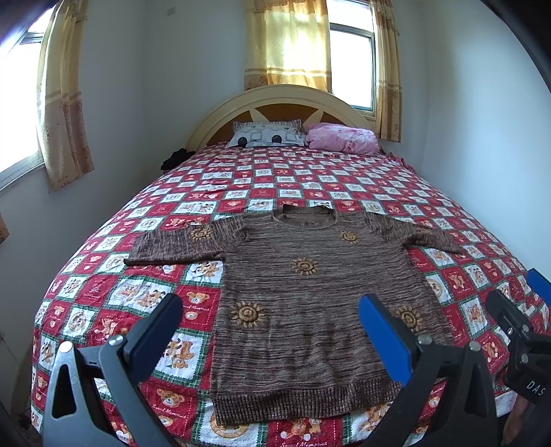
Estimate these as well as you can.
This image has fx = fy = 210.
Please report the distance between the lens and the point at (219, 121). Give it in m. Answer in JSON.
=> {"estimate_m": 1.744}
Which is the far one, the point at (248, 361) or the point at (179, 199)? Answer in JSON.
=> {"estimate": "point at (179, 199)"}
Need the farther of the point at (146, 387) and the point at (423, 112) from the camera. Answer in JSON.
=> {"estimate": "point at (423, 112)"}
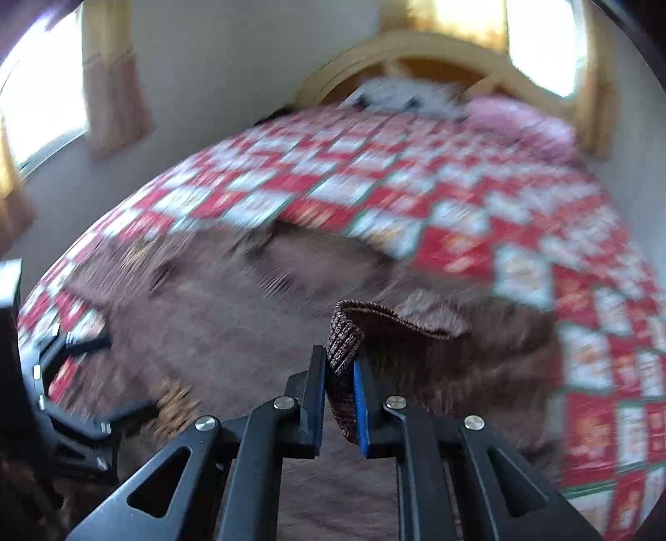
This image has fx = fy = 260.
Please report the distance between the lens and the point at (395, 98). Give it in m. Answer in JSON.
=> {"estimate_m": 0.995}
Which is the far one, the point at (200, 103) or the point at (167, 195)? Answer in JSON.
=> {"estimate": "point at (200, 103)"}
Need the farther of the point at (152, 208) and the point at (142, 400) from the camera. Answer in JSON.
=> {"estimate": "point at (152, 208)"}
